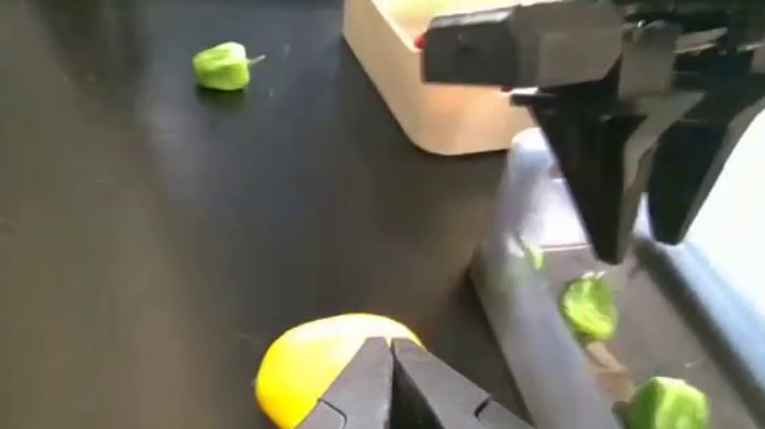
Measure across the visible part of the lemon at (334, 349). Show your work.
True size ≈ 6.0 cm
Edge pixels: (258, 401), (383, 317)
Size in pixels = √((383 - 258)² + (401 - 317)²) = 151 px
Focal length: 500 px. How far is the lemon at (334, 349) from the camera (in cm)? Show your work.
Distance from the camera = focal length · true size / size in pixels = 500 · 6.0 / 151 = 19.9 cm
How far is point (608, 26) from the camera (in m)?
0.142
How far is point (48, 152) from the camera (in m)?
0.289
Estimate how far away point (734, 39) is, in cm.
17.1
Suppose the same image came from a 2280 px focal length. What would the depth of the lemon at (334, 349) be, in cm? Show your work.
Distance from the camera = focal length · true size / size in pixels = 2280 · 6.0 / 151 = 90.6 cm
